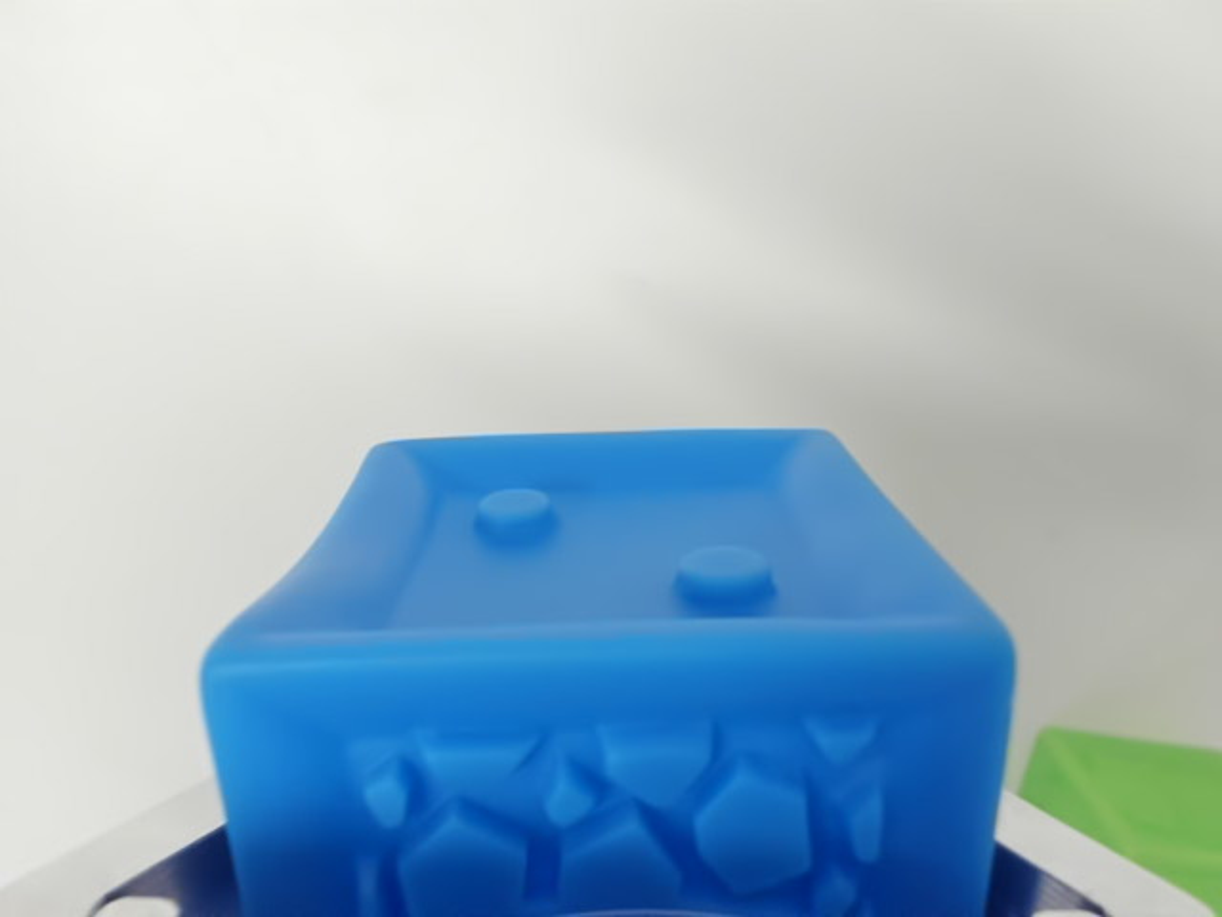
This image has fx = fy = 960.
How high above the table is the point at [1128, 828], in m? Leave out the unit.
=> 0.042
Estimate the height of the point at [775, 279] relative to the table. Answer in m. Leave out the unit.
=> 0.000
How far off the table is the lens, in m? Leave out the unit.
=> 0.246
